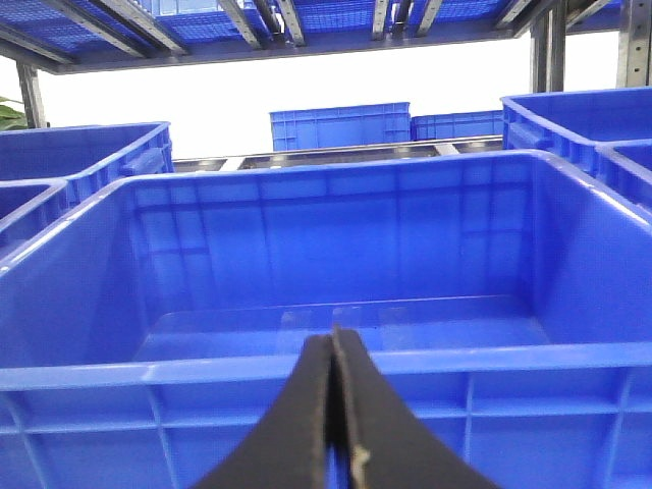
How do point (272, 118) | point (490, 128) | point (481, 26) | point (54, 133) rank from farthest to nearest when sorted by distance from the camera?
1. point (481, 26)
2. point (490, 128)
3. point (272, 118)
4. point (54, 133)

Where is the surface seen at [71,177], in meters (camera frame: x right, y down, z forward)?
(-0.263, -0.058, 0.530)

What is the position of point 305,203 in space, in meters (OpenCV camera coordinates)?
(-0.018, -0.030, 0.512)

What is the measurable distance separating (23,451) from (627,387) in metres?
0.269

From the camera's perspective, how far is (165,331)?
0.535 metres

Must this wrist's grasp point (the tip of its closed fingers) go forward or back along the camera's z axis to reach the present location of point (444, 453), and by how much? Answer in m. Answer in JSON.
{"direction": "back", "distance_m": 0.048}

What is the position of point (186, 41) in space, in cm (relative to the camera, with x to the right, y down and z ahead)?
(-54.5, -76.8, 202.4)

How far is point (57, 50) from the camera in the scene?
199.5cm

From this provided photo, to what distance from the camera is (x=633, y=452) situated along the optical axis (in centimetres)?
23.0

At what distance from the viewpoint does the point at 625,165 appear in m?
0.439

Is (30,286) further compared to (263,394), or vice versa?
(30,286)

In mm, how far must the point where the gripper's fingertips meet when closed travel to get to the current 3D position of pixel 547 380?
137

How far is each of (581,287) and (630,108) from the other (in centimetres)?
53.6

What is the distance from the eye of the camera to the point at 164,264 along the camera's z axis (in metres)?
0.544

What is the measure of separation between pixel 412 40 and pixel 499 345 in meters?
1.801

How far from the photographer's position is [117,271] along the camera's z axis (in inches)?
18.75

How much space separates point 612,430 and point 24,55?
218.4cm

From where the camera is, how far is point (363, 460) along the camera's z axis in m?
0.067

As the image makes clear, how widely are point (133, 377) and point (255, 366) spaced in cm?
5.2

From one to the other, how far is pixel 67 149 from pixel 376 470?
0.900 meters

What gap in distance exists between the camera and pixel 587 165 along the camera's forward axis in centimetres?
51.0

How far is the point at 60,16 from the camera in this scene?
1.658 meters

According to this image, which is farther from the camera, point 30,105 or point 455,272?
point 30,105

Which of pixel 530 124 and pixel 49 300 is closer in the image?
pixel 49 300

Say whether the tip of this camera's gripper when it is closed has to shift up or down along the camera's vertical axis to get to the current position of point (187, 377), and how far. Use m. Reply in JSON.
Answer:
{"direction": "down", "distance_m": 0.030}

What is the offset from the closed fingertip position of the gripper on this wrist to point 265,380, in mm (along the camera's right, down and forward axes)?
(-28, 33, 104)

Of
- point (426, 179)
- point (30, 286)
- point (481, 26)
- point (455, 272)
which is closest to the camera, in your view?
point (30, 286)
